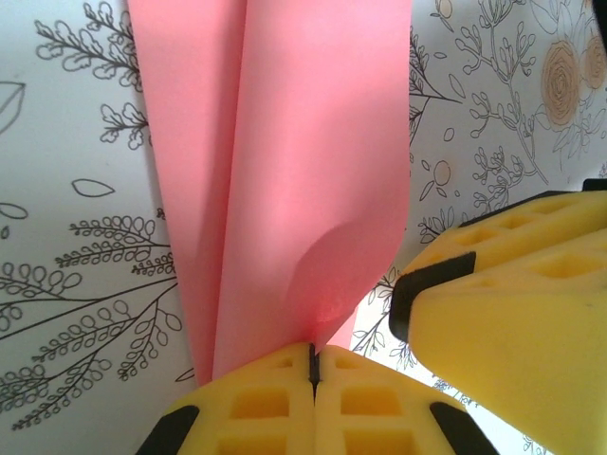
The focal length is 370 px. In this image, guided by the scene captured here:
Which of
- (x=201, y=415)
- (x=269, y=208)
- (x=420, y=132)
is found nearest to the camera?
(x=201, y=415)

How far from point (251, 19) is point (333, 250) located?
55 millimetres

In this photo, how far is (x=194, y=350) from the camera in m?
0.084

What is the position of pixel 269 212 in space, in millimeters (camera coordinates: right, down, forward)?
(-8, -3, 81)

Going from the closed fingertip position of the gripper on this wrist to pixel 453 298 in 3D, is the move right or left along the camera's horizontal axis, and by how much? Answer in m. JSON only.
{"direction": "right", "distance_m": 0.027}

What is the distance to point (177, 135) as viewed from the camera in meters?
0.076

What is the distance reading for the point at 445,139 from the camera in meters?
0.129

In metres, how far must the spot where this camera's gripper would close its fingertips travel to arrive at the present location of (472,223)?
0.063

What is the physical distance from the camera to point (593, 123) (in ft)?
0.645

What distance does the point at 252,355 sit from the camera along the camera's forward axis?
0.083 meters

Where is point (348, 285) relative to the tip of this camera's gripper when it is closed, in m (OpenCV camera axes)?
(0.009, -0.019, 0.002)

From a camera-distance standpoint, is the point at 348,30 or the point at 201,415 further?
the point at 348,30

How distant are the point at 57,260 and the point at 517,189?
0.167 metres

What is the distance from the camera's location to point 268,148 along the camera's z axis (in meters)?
0.079

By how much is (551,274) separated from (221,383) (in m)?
0.069

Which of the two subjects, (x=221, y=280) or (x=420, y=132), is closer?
(x=221, y=280)

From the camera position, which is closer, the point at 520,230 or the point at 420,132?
the point at 520,230

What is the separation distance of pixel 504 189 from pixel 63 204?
6.06 inches

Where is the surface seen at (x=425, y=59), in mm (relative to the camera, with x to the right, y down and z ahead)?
(39, -55, 119)

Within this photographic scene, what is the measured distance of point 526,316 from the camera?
64 mm

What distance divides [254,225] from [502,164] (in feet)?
0.388

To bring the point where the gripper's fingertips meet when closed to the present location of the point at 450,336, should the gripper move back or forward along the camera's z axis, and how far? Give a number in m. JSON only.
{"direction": "back", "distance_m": 0.020}

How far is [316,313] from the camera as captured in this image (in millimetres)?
90

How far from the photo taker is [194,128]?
7.7cm

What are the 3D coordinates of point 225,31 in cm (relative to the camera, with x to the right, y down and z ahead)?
(-1.7, -4.1, 7.7)

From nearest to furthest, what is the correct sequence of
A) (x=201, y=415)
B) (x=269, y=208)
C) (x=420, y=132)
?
(x=201, y=415) → (x=269, y=208) → (x=420, y=132)

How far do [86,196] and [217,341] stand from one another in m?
0.041
